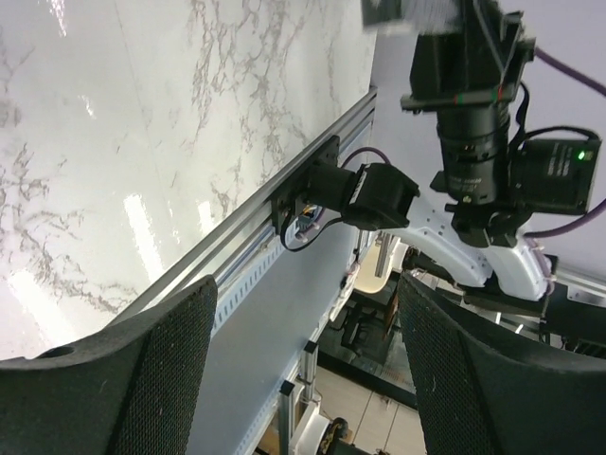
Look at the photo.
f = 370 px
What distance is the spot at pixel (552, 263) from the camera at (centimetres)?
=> 56.2 centimetres.
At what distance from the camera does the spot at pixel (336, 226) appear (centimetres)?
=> 78.7 centimetres.
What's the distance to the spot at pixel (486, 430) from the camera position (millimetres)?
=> 73 millimetres.
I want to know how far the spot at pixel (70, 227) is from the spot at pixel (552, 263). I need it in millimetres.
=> 621 millimetres.
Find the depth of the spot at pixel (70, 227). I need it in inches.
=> 9.1 inches.
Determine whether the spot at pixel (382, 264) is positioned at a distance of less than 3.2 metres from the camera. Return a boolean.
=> True
